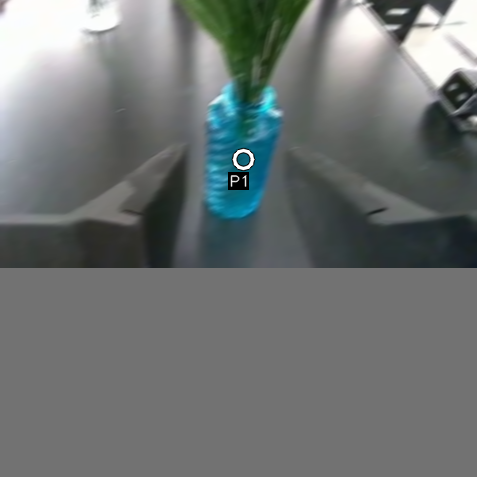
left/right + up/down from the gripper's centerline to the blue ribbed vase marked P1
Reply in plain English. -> 12 mm to the right and 52 mm down in the gripper's frame.
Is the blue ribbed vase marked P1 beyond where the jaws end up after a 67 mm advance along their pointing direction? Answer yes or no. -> Yes
